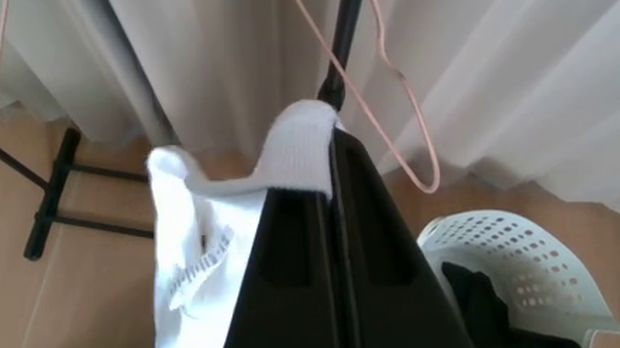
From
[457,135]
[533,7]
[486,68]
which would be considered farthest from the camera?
[457,135]

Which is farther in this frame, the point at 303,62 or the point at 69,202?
the point at 69,202

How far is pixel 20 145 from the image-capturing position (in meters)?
1.372

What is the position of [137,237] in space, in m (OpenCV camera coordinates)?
(-0.499, 0.184, 1.307)

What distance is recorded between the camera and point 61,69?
101.9cm

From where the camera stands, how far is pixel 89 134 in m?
1.309

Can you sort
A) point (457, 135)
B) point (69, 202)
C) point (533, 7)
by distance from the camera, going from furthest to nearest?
point (69, 202) → point (457, 135) → point (533, 7)

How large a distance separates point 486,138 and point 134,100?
80.7 centimetres

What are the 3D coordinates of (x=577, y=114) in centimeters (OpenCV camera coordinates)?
(53.2, -11.9, 94.4)

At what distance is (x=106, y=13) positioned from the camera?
79.7cm

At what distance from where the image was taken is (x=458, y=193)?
1.413 m

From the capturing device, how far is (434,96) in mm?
921

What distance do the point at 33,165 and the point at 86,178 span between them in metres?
0.173

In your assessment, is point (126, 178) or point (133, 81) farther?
point (126, 178)

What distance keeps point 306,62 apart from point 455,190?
29.34 inches

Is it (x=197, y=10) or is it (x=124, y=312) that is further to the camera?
(x=124, y=312)

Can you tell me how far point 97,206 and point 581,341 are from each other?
1.273 m

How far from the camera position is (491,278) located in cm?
129.2

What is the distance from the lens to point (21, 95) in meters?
1.213

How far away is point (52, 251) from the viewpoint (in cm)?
126.8

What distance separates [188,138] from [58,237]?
0.476 m

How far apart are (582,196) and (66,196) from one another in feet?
4.962

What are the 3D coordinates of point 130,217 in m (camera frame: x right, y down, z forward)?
(-0.529, 0.129, 1.328)
